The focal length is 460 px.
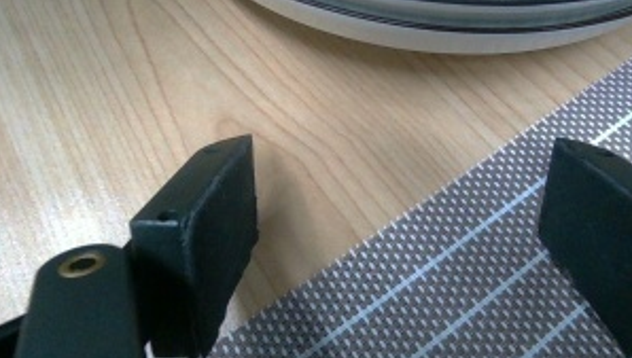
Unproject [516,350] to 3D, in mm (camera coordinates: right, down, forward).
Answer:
(41, 35, 92)

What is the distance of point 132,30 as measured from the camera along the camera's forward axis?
137 millimetres

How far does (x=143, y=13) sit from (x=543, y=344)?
0.137 m

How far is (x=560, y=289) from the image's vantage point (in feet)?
0.316

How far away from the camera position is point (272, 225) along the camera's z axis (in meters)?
0.107

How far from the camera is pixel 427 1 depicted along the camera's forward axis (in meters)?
0.083

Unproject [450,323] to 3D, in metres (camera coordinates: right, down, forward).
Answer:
(0.028, 0.030, 0.095)

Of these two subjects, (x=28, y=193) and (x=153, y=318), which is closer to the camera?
(x=153, y=318)

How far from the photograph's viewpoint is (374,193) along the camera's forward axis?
0.109 m

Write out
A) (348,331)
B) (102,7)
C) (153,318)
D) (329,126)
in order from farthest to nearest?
(102,7) > (329,126) > (348,331) > (153,318)

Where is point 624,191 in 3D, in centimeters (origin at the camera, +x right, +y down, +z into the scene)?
(4.6, 0.2, 6.5)

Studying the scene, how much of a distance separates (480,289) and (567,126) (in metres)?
0.050

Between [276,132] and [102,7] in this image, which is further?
[102,7]

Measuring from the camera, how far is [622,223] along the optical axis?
0.066 meters

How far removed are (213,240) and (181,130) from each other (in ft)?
0.179

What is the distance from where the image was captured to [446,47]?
0.318ft

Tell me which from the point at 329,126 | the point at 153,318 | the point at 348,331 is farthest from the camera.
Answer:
the point at 329,126

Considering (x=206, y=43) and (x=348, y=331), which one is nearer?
(x=348, y=331)

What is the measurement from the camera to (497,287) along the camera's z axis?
0.098 meters

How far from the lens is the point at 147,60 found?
0.431 ft

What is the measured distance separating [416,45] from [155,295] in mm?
71

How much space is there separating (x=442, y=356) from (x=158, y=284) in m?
0.057
